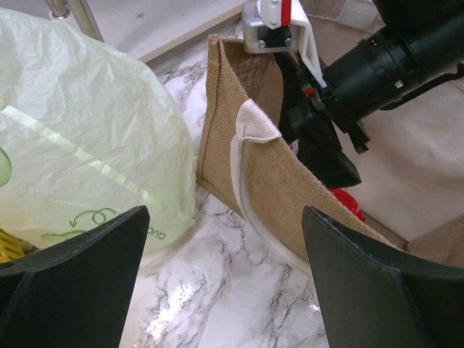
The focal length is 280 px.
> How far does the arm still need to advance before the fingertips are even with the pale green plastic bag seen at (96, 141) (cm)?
12.9 cm
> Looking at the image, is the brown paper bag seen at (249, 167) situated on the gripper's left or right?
right
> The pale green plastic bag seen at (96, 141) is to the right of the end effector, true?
no
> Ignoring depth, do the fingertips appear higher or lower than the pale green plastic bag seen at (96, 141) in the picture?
lower
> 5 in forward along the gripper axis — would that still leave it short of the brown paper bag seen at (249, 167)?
no
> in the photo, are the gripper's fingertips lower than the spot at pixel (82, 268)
no
